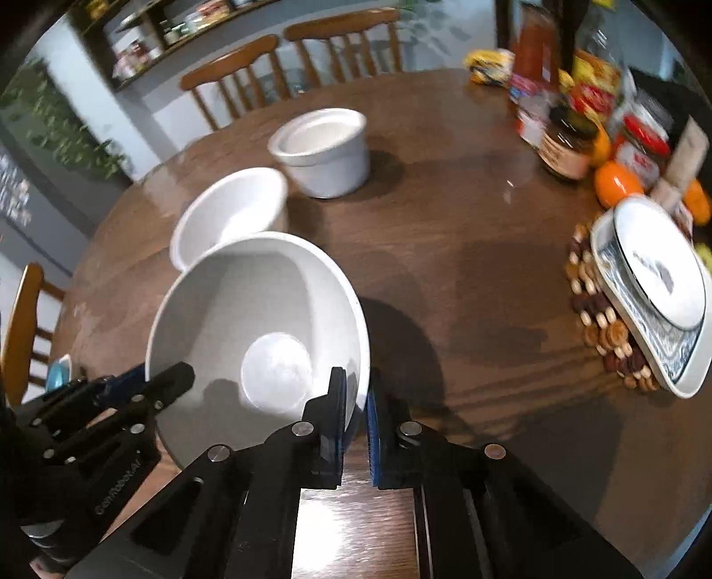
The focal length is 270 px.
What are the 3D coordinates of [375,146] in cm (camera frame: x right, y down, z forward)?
(2.6, -18.4, 28.1)

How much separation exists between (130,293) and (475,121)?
1.669 ft

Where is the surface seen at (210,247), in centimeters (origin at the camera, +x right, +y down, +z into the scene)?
(-13.5, -5.5, 23.3)

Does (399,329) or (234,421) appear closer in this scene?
(234,421)

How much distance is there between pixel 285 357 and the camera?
17.2cm

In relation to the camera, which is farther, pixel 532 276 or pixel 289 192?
pixel 289 192

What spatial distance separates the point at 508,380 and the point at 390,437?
115 millimetres

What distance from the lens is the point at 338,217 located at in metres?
0.24

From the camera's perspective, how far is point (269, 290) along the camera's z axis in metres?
0.17

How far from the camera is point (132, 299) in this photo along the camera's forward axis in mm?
272

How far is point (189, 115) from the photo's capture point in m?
0.95

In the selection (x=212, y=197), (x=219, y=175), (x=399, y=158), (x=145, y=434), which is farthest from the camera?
(x=219, y=175)

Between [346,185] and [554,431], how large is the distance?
0.26m

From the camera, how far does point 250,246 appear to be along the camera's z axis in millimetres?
150

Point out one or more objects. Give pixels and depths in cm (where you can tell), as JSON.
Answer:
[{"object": "beaded trivet", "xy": [596, 329]}, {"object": "straight-walled bowl", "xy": [322, 151], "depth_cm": 20.2}, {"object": "wide bowl", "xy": [231, 214], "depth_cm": 25.3}]

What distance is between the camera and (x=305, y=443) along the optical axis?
72 millimetres

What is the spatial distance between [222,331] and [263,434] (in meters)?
0.07

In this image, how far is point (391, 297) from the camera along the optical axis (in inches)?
7.65
